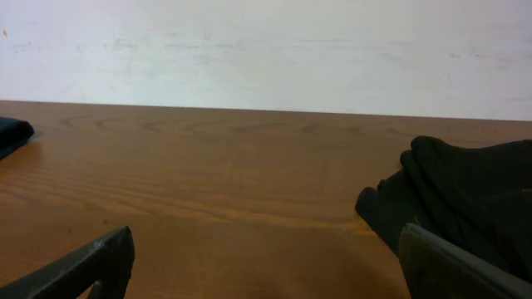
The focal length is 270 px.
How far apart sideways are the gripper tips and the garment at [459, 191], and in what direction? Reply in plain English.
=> The lateral shift required before the jaws line up with the garment at [459, 191] is 8.0 inches to the right.
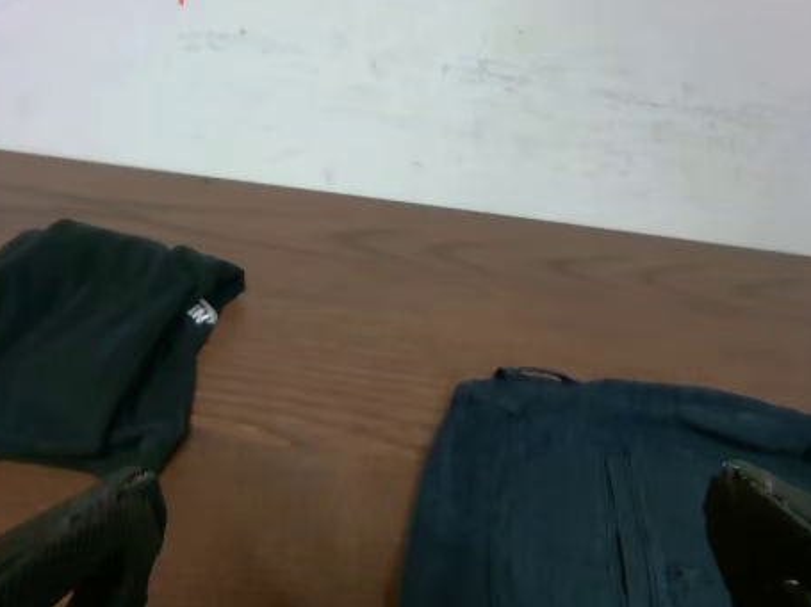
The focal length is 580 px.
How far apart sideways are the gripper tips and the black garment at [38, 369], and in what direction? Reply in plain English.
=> The lateral shift required before the jaws line up with the black garment at [38, 369] is 8.2 inches to the left.
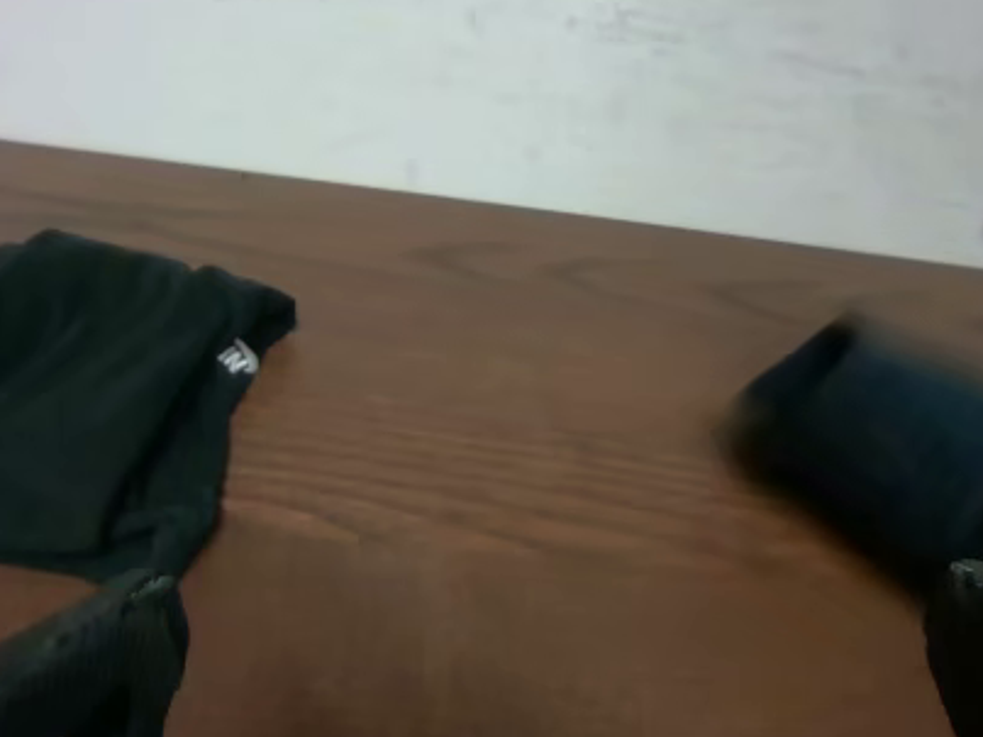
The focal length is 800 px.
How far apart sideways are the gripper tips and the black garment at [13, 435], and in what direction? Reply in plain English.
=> The lateral shift required before the jaws line up with the black garment at [13, 435] is 8.2 inches to the left.
